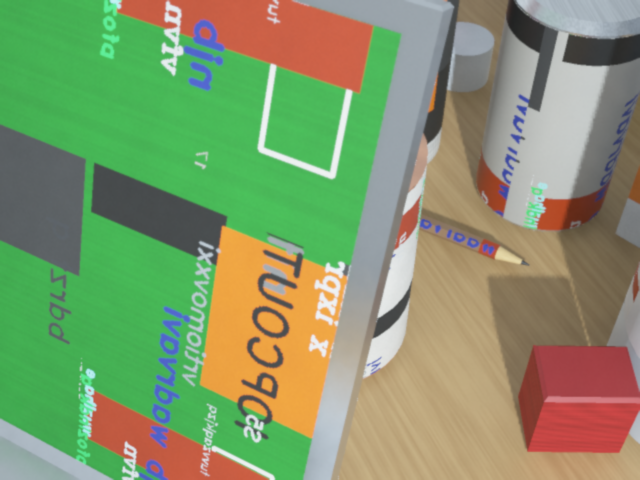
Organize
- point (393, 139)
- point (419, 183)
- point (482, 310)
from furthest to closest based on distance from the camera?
point (482, 310), point (419, 183), point (393, 139)

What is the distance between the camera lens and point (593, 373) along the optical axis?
13.84 inches

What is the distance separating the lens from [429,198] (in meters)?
0.475

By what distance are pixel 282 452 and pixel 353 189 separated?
9.7cm

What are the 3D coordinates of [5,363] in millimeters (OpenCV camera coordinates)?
(-118, 46, 342)

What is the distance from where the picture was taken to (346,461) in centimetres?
36.8

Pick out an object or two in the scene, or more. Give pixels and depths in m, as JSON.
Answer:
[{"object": "cap", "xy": [470, 57], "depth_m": 0.519}]

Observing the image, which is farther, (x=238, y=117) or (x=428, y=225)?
(x=428, y=225)

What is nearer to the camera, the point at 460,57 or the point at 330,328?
the point at 330,328

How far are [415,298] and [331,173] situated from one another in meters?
0.190

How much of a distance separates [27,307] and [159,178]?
0.085 m

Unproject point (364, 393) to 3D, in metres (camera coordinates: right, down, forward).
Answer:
(0.019, 0.066, 0.391)

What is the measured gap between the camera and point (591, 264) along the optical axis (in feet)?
1.456

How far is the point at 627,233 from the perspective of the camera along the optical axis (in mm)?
451

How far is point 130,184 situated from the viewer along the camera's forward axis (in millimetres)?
282

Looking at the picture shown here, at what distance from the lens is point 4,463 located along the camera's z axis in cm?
35.2

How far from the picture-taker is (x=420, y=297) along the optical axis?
1.404ft

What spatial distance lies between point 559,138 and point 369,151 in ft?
0.643
